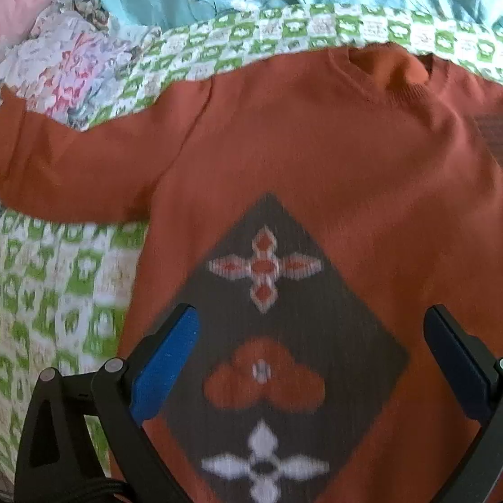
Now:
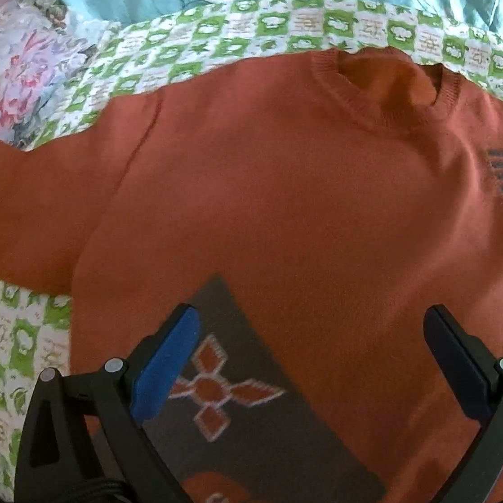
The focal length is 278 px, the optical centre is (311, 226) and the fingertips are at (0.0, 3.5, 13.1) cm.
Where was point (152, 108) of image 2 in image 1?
[206, 91]
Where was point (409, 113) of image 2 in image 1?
[406, 90]
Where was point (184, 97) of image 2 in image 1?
[230, 84]
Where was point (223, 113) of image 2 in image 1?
[264, 95]
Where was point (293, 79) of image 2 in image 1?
[316, 69]
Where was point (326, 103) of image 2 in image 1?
[341, 86]
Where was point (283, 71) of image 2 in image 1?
[307, 63]
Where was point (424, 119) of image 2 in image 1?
[419, 95]
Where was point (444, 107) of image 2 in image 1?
[435, 85]
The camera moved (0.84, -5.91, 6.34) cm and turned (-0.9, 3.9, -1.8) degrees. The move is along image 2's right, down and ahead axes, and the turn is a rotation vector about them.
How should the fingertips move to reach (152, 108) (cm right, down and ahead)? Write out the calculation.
Same point in image 1: (206, 91)
Lens distortion: too large to triangulate
Estimated depth ≈ 20.7 cm
Right of the camera ≈ -14.6 cm
Down from the camera ≈ -10.9 cm
Offset = (right, down, depth) - fingertips = (-14.6, -10.9, 20.7) - (0.0, 3.5, 13.1) = (-14.6, -14.4, 7.6) cm
If I closed now, would that point be between the fingertips? no
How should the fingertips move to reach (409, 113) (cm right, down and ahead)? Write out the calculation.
Same point in image 1: (406, 90)
Lens distortion: too large to triangulate
Estimated depth ≈ 23.5 cm
Right of the camera ≈ 9.2 cm
Down from the camera ≈ -10.7 cm
Offset = (right, down, depth) - fingertips = (9.2, -10.7, 23.5) - (0.0, 3.5, 13.1) = (9.2, -14.2, 10.4) cm
If I closed now, would that point be between the fingertips? no
